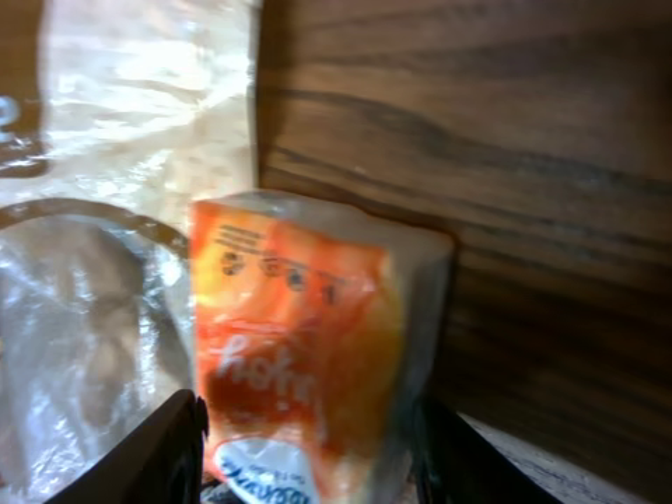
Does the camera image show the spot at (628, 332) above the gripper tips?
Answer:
Yes.
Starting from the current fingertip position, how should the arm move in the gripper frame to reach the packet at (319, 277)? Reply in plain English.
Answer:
Head 0.0 inches to the right, 1.4 inches up and 0.2 inches back.
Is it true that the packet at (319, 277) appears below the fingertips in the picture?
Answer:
No.
